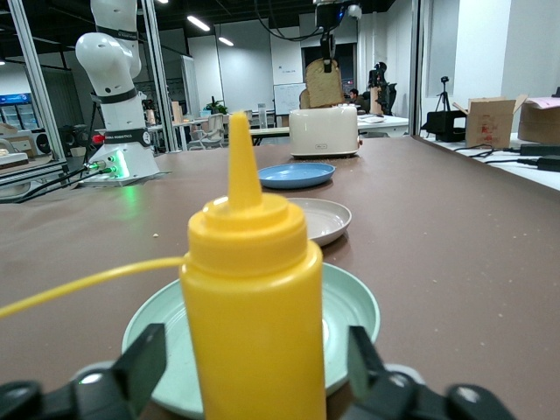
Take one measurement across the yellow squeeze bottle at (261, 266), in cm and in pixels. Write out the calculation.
True span ≈ 4.2 cm
Edge pixels: (180, 269), (321, 265)
Span in the image = sqrt((321 - 180)^2 + (269 - 265)^2) = 141 px
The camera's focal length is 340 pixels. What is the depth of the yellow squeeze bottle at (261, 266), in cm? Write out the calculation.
Depth = focal length * true span / span in the image = 340 * 4.2 / 141 = 10.1 cm
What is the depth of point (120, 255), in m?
0.472
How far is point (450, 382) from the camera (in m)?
0.222
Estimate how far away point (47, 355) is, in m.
0.278
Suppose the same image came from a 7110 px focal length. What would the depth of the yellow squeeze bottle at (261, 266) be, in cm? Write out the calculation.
Depth = focal length * true span / span in the image = 7110 * 4.2 / 141 = 211.8 cm
